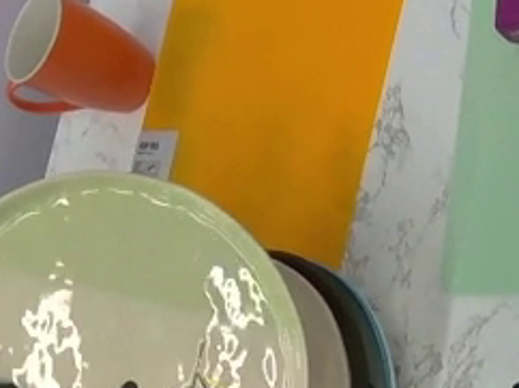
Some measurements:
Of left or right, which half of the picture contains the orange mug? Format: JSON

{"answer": "left"}

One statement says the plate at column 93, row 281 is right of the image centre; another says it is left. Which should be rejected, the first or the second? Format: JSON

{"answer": "the first"}

